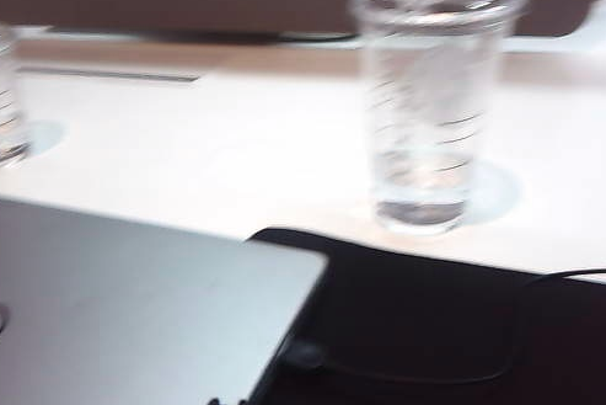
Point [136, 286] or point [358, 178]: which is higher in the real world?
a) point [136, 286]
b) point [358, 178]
a)
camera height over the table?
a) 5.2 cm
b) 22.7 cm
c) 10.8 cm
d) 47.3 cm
b)
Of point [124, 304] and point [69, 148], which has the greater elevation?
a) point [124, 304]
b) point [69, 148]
a)
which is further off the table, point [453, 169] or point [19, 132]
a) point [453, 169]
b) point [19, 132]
a)
